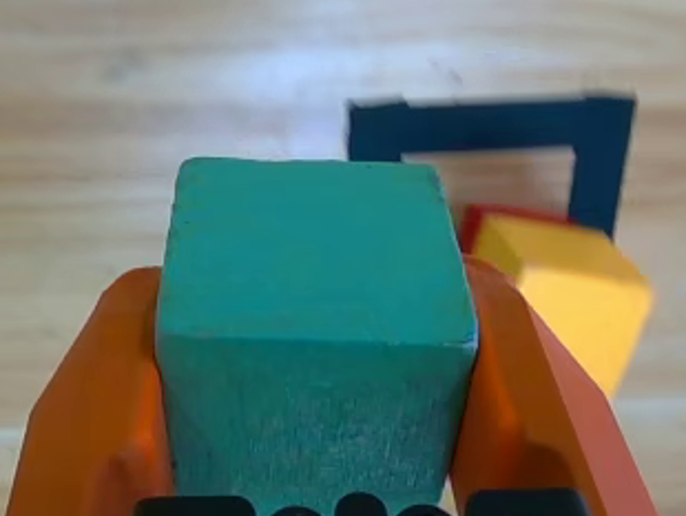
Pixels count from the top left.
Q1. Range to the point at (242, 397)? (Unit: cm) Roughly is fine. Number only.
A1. 11

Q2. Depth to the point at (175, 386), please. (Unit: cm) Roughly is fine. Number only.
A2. 11

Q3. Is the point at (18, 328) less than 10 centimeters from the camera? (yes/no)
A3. no

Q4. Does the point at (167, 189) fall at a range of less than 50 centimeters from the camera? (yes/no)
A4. yes

